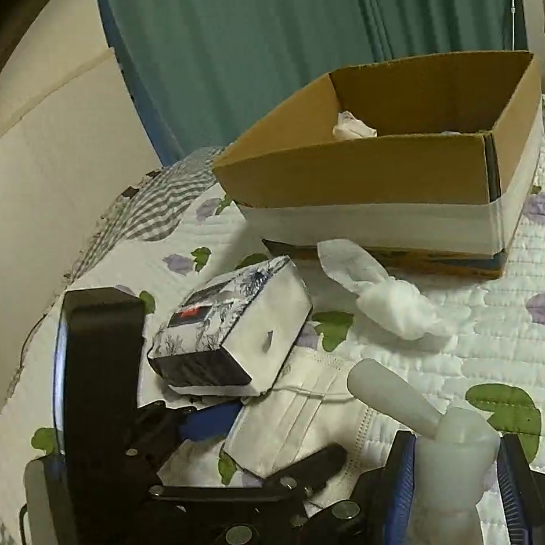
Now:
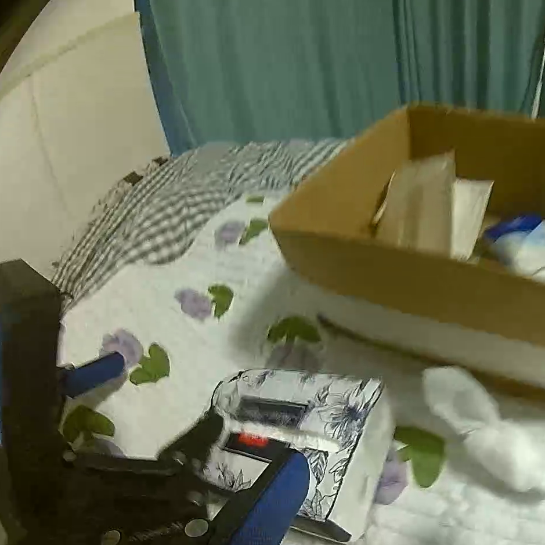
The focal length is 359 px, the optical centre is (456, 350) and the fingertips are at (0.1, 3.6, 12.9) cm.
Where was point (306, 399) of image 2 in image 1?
[231, 278]
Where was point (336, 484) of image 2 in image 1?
[233, 320]
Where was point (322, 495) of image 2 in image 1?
[222, 329]
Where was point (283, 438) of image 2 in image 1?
[208, 303]
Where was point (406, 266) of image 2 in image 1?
[314, 163]
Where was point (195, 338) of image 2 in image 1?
[178, 285]
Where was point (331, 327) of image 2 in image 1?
[270, 245]
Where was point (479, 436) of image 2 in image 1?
[366, 293]
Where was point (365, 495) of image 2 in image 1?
[270, 349]
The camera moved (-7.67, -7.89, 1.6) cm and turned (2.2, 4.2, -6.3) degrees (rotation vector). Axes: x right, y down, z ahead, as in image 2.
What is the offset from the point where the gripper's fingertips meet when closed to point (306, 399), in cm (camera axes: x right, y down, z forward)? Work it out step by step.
Same point in image 1: (231, 278)
Lens distortion: too large to triangulate
Depth by eye ≈ 16.8 cm
Right of the camera ≈ -7.6 cm
Down from the camera ≈ 2.5 cm
Offset = (right, down, depth) - fingertips = (-7.6, 2.5, 16.8) - (0.1, 3.6, 12.9) = (-7.7, -1.1, 3.9) cm
Between the fingers? no
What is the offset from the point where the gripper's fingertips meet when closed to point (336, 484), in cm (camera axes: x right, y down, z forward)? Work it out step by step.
Same point in image 1: (233, 320)
Lens distortion: too large to triangulate
Depth by eye ≈ 14.5 cm
Right of the camera ≈ -5.3 cm
Down from the camera ≈ 6.0 cm
Offset = (right, down, depth) - fingertips = (-5.3, 6.0, 14.5) - (0.1, 3.6, 12.9) = (-5.4, 2.4, 1.6) cm
Between the fingers? no
